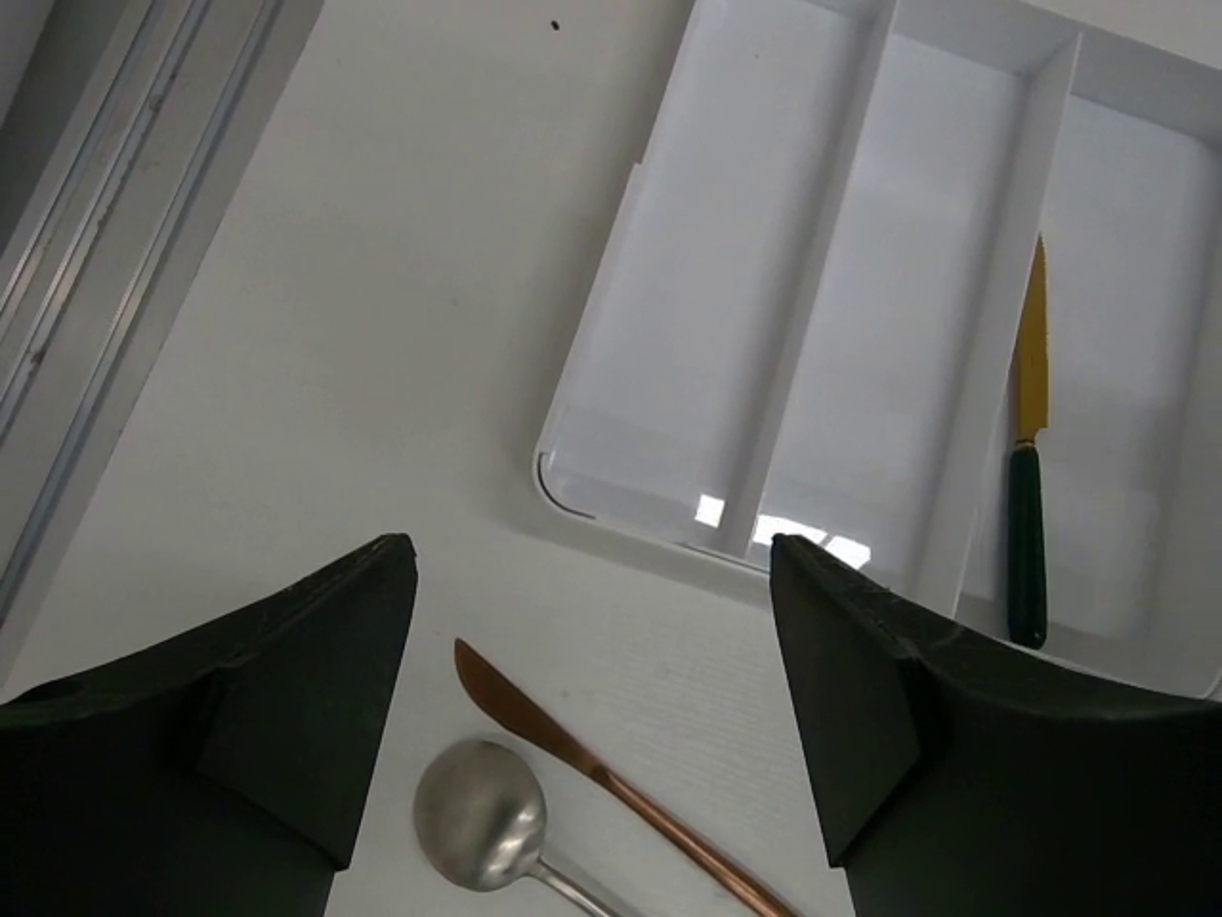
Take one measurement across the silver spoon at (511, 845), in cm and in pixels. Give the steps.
Physical span: about 3.8 cm
Endpoints: (452, 881), (545, 825)
Span in pixels = sqrt((545 - 452)^2 + (881 - 825)^2) = 109 px
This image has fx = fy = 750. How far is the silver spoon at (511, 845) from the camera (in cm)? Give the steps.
Depth = focal length * physical span / span in pixels = 750 * 3.8 / 109 = 26.1 cm
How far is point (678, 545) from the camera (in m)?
0.293
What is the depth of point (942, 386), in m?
0.317
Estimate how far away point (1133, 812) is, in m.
0.049
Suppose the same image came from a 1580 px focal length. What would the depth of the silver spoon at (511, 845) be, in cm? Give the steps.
Depth = focal length * physical span / span in pixels = 1580 * 3.8 / 109 = 55.1 cm
